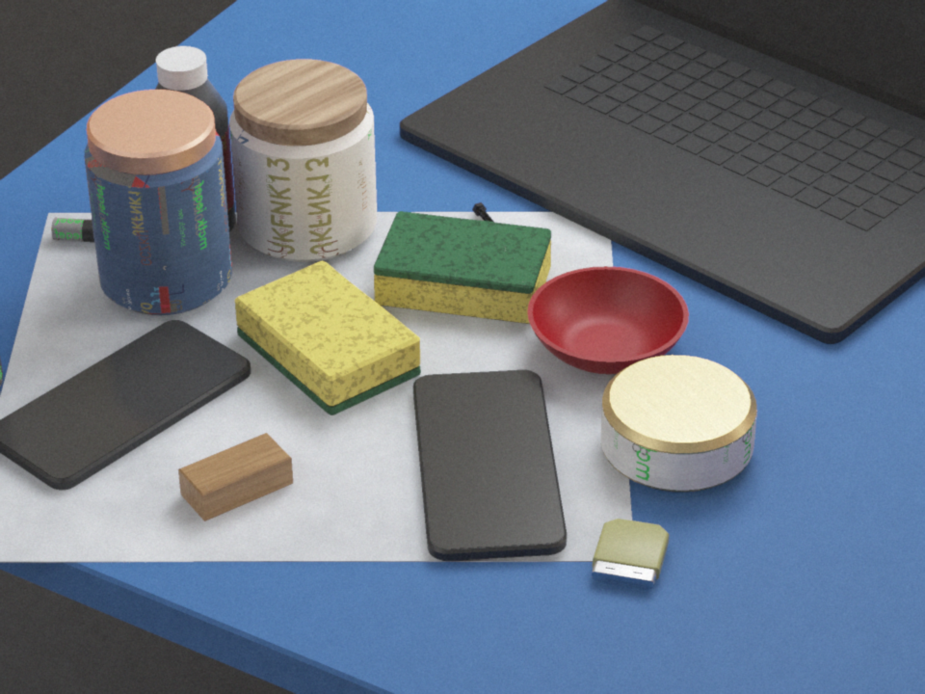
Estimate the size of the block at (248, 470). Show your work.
Real size ≈ 6.0 cm
Edge pixels: (184, 498), (287, 454)
Apparent size = √((287 − 184)² + (498 − 454)²) = 112 px
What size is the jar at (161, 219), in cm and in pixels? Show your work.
Real size ≈ 13.3 cm
Edge pixels: (145, 91), (173, 314)
Apparent size = √((173 − 145)² + (314 − 91)²) = 225 px
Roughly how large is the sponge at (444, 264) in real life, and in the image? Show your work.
Real size ≈ 10.2 cm
Edge pixels: (378, 256), (546, 277)
Apparent size = √((546 − 378)² + (277 − 256)²) = 169 px
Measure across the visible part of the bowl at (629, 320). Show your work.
Real size ≈ 9.2 cm
Edge pixels: (529, 320), (687, 320)
Apparent size = 687 − 529 = 158 px
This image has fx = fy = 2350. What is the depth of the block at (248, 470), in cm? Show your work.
Depth = focal length × real size ÷ apparent size = 2350 × 6.0 ÷ 112 = 125.9 cm
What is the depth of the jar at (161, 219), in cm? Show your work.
Depth = focal length × real size ÷ apparent size = 2350 × 13.3 ÷ 225 = 138.9 cm
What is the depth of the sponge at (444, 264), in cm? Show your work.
Depth = focal length × real size ÷ apparent size = 2350 × 10.2 ÷ 169 = 141.8 cm
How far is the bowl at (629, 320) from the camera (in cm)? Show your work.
Depth = focal length × real size ÷ apparent size = 2350 × 9.2 ÷ 158 = 136.8 cm
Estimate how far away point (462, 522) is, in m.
1.251
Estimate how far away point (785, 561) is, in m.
1.238
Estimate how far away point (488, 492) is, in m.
1.271
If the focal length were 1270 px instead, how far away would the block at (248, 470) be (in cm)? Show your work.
Depth = focal length × real size ÷ apparent size = 1270 × 6.0 ÷ 112 = 68.0 cm
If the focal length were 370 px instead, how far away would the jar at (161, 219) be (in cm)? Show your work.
Depth = focal length × real size ÷ apparent size = 370 × 13.3 ÷ 225 = 21.9 cm
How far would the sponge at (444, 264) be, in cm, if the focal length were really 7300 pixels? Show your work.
Depth = focal length × real size ÷ apparent size = 7300 × 10.2 ÷ 169 = 440.6 cm
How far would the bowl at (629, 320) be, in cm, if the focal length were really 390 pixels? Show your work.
Depth = focal length × real size ÷ apparent size = 390 × 9.2 ÷ 158 = 22.7 cm
